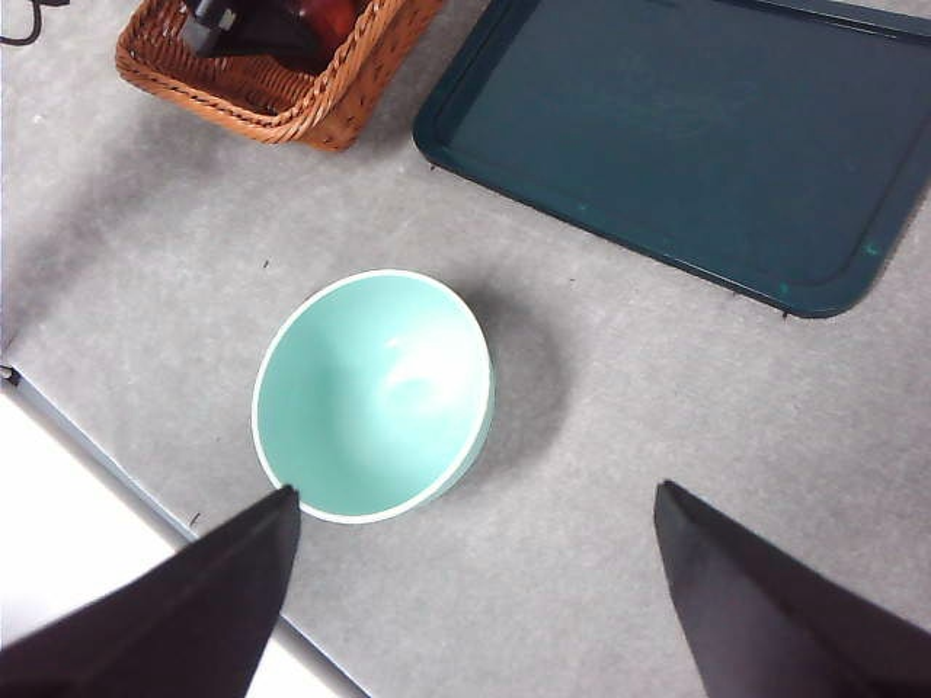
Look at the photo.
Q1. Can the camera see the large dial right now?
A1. no

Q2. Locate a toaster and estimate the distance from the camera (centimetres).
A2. I can't see the toaster here.

Q3. Locate the bowl with one point.
A3. (374, 394)

